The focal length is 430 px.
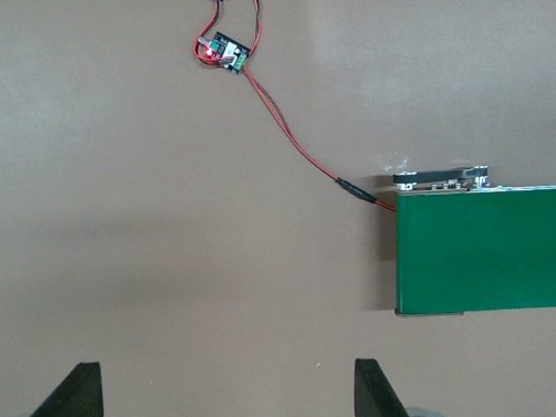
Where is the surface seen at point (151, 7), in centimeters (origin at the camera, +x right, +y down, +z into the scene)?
(-16.1, -25.7, 53.6)

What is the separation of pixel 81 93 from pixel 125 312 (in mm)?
310

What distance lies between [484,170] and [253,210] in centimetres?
29.7

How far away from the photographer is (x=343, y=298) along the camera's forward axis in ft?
1.99

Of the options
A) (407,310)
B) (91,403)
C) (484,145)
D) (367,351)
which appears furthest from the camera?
(367,351)

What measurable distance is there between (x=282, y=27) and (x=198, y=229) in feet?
0.94

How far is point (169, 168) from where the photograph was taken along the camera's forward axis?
57.3cm

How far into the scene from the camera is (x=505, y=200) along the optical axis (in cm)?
51.4

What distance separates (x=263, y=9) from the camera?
540 mm

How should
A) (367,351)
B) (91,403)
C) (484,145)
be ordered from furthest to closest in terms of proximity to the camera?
(367,351), (484,145), (91,403)

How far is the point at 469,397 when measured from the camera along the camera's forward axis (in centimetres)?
63.5

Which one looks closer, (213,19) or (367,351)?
(213,19)

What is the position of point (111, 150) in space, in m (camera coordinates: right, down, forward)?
(-0.226, -0.078, 0.567)

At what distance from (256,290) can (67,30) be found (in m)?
0.43

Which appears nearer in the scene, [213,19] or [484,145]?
[213,19]

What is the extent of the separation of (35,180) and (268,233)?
1.077ft

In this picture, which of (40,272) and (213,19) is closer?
(213,19)

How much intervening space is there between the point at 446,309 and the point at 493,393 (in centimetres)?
20.7

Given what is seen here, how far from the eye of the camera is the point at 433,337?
0.62 metres

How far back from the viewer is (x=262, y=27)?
543mm

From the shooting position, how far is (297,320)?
2.008ft

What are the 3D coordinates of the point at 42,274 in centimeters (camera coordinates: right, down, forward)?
(-33.8, 9.5, 59.5)

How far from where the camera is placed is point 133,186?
1.889ft
